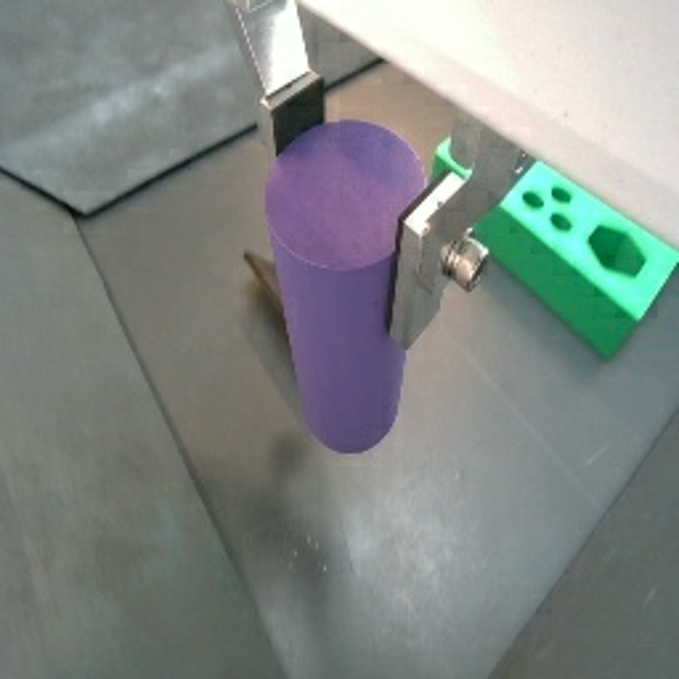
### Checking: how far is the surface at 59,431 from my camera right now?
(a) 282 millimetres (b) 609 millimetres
(a) 282 millimetres

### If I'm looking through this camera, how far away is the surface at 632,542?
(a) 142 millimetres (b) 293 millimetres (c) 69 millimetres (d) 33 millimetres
(b) 293 millimetres

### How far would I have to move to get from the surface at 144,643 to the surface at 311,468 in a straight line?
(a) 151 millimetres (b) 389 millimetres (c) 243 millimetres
(a) 151 millimetres

